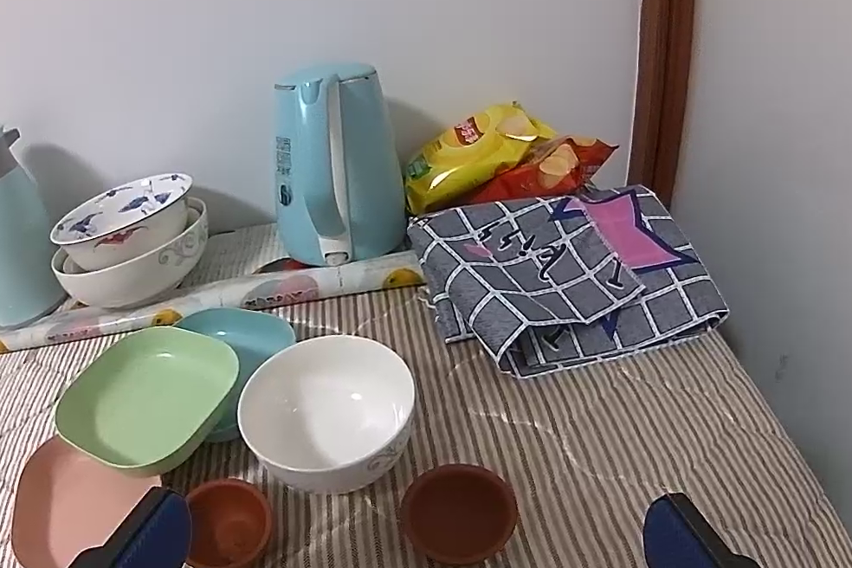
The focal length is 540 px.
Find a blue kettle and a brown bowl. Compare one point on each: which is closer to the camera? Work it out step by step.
Blue kettle: pixel (338, 175), depth ≈ 47.4 cm
Brown bowl: pixel (458, 515), depth ≈ 33.3 cm
Compare the depths: 33.3 < 47.4
Closer to the camera: brown bowl
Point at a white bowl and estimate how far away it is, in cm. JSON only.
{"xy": [323, 414], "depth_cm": 39.9}
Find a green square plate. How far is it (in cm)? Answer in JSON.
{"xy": [150, 398], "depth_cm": 39.6}
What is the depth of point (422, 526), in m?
0.325
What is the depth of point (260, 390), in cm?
37.3
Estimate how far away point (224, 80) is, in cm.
55.4
